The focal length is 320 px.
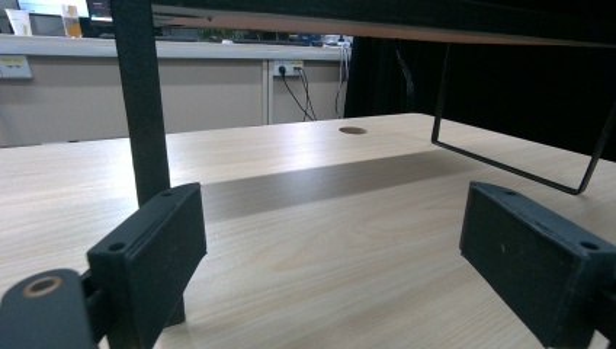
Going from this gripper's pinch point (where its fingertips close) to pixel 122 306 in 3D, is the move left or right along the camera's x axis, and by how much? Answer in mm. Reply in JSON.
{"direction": "left", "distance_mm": 39}

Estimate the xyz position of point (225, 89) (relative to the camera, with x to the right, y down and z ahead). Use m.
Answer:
(-0.368, -0.385, 1.412)

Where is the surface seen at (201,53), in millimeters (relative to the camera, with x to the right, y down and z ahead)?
(-439, -503, 1293)

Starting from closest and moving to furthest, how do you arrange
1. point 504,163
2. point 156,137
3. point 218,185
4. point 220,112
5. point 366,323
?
point 156,137 < point 366,323 < point 218,185 < point 504,163 < point 220,112

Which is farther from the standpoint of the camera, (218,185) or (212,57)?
(212,57)

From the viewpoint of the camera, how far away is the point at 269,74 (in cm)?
149.2

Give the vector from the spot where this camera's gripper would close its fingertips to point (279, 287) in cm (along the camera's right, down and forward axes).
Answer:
(-2.5, 5.3, 5.6)

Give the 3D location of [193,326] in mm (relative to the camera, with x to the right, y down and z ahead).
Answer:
(-52, 69, 144)

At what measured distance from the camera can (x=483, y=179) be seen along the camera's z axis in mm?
327

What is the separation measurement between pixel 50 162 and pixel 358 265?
0.325m

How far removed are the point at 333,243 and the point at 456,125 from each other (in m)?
0.438

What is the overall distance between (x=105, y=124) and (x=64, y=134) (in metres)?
0.140

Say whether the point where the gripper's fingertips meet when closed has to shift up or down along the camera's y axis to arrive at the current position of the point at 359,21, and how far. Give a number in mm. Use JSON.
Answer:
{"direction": "up", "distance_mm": 71}

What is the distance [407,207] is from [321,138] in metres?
0.199

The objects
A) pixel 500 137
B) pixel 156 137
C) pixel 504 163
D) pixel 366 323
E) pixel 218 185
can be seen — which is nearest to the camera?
pixel 156 137

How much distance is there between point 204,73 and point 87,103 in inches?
17.72

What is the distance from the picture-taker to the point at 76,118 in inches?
46.43

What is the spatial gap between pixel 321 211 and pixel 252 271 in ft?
0.277

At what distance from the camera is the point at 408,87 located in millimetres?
1291

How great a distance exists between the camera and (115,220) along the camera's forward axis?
0.223 meters

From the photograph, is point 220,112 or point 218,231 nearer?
point 218,231

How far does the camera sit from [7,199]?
242 millimetres

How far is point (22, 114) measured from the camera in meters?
1.100

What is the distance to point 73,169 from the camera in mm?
302

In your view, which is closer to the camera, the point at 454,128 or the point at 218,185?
the point at 218,185

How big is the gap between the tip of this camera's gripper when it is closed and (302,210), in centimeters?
13.8

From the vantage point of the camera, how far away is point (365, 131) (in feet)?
1.588
